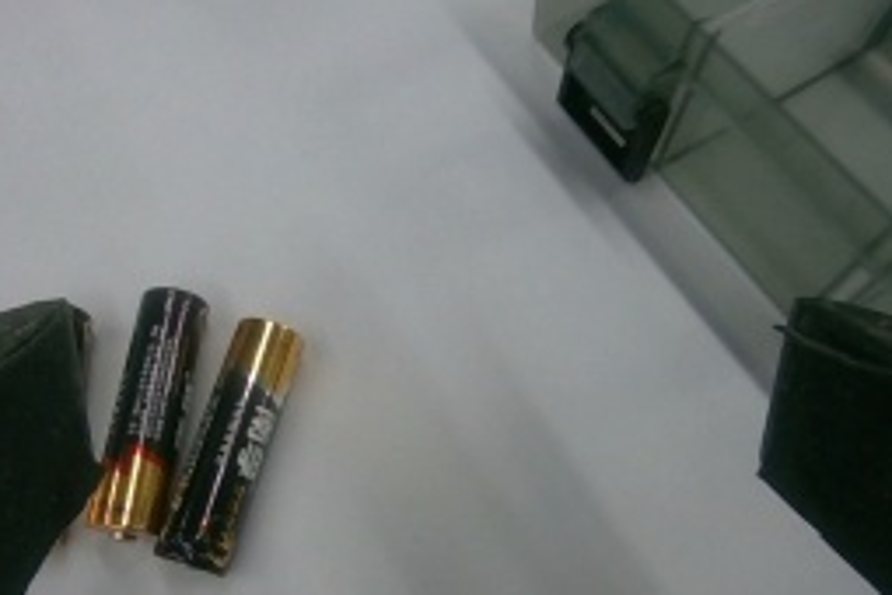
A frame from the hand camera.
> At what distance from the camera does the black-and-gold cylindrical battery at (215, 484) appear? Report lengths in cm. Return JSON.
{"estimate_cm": 14.0}
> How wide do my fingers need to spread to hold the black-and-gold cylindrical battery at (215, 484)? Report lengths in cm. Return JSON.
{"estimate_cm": 1.3}
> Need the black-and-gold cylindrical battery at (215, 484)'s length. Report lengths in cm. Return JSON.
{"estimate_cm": 4.8}
